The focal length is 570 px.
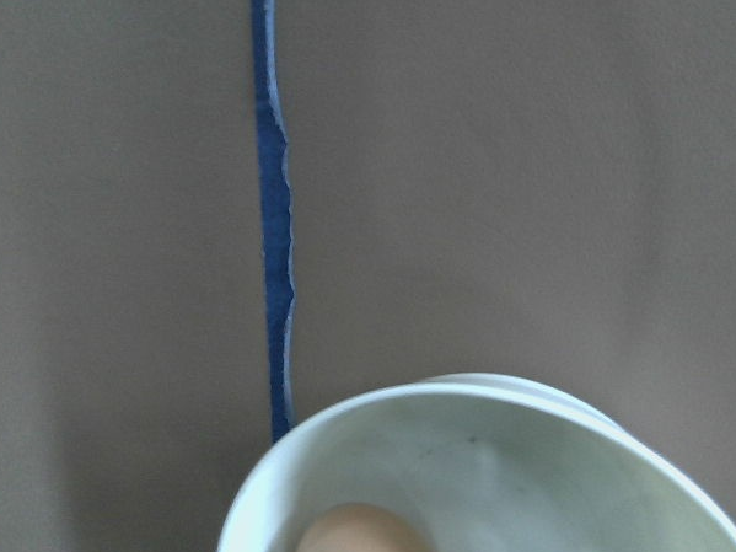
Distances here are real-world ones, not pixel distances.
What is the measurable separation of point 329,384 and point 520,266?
68 mm

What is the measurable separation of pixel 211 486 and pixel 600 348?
0.13m

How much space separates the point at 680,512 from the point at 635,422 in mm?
25

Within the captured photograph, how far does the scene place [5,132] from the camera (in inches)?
7.90

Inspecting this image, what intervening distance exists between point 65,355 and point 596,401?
178 millimetres

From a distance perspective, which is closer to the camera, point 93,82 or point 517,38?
point 517,38

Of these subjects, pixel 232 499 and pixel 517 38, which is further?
pixel 232 499

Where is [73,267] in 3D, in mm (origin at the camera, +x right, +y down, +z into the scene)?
(-102, -3, 200)

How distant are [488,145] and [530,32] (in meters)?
0.03

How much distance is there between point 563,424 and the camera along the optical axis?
151mm

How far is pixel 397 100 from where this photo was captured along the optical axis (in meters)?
0.16

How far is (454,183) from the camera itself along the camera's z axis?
156 millimetres

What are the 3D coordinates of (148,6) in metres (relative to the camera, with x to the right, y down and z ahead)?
(-0.068, -0.083, 0.177)

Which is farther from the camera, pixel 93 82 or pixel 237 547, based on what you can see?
pixel 93 82

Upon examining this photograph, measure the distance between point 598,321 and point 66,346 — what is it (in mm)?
178

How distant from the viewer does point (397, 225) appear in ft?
0.53

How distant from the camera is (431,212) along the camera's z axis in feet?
0.52

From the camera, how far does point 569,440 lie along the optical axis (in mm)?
151

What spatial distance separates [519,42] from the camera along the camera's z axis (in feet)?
0.48

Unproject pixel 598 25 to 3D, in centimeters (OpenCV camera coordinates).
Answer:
(5.7, -6.2, 14.0)

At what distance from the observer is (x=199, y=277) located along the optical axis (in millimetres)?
185
